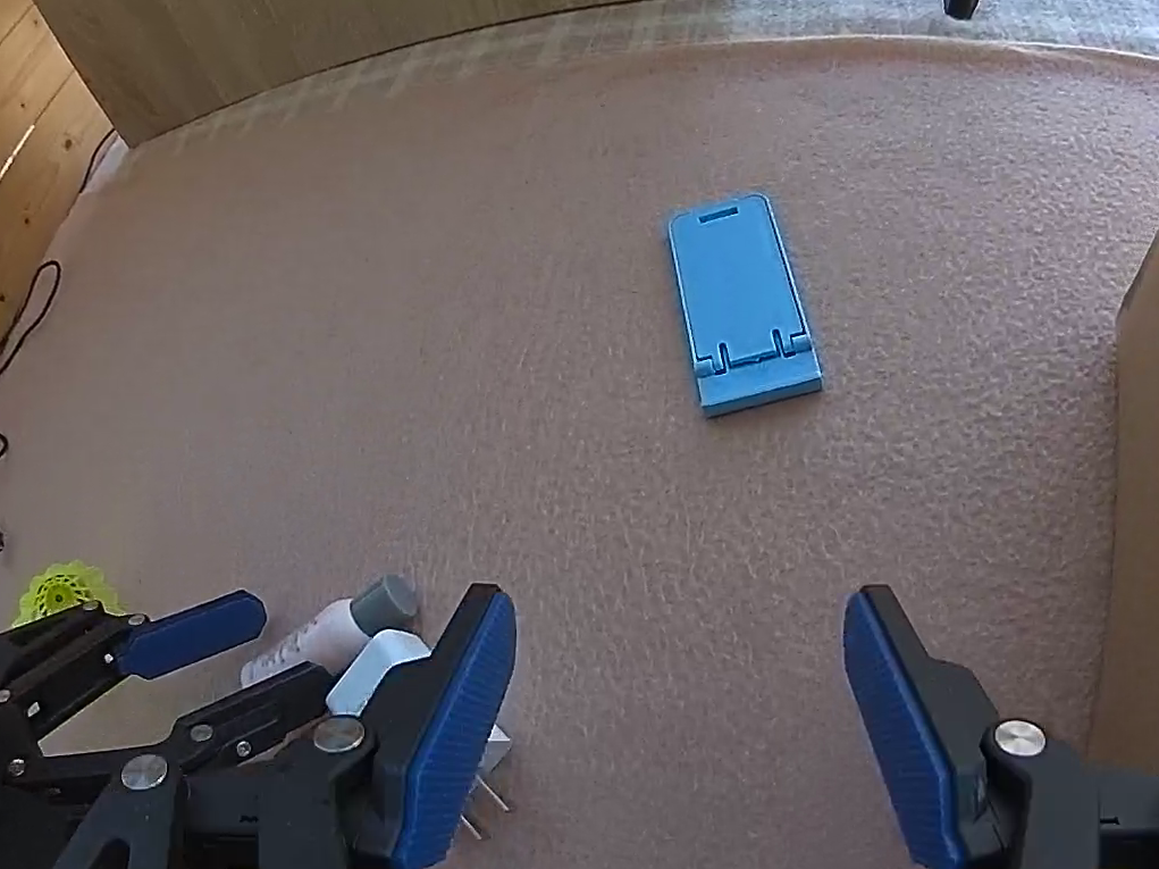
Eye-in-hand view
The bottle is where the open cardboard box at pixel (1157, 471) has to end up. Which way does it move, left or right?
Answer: left
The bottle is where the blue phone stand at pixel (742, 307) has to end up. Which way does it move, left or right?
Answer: left
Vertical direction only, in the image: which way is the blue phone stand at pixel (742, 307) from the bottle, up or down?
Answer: up
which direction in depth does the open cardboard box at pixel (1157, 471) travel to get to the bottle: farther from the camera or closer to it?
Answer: farther
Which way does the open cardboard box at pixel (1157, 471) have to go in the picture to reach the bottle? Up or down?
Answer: down
